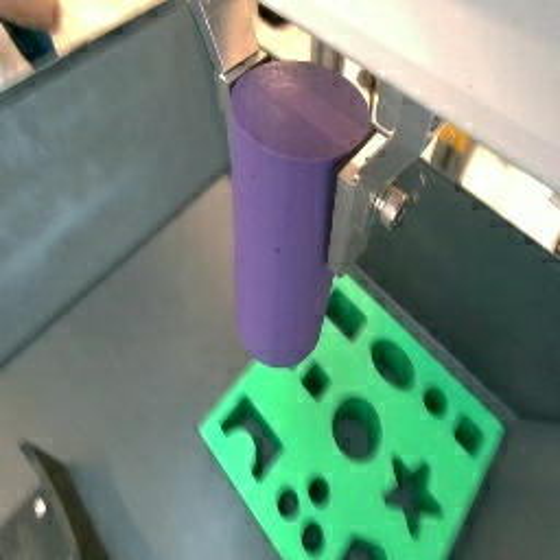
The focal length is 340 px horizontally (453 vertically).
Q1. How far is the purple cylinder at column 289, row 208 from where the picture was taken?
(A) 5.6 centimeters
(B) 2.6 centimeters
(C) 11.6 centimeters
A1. C

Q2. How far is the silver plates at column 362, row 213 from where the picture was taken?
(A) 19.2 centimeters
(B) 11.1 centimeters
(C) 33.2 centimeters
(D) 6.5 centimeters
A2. B

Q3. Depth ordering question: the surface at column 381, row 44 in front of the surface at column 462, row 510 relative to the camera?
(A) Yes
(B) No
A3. A

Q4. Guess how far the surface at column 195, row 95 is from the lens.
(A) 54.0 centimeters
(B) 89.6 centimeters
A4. A

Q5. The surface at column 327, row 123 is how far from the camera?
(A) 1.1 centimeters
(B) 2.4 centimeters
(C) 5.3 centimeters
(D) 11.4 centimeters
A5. D

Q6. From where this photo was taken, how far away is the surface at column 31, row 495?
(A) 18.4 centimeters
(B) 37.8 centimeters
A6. B

